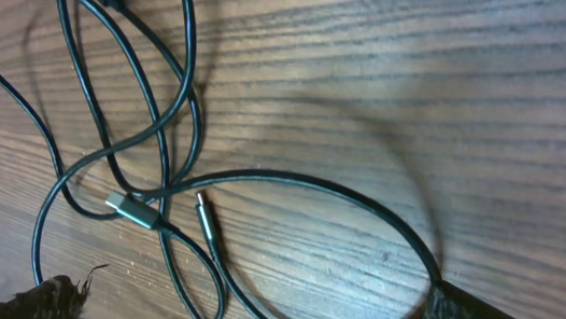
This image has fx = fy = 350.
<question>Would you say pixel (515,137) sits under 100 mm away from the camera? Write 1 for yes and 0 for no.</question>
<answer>0</answer>
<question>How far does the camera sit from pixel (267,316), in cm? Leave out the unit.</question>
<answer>22</answer>
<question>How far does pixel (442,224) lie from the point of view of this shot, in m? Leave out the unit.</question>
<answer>0.16</answer>
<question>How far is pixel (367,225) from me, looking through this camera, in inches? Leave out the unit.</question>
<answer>7</answer>
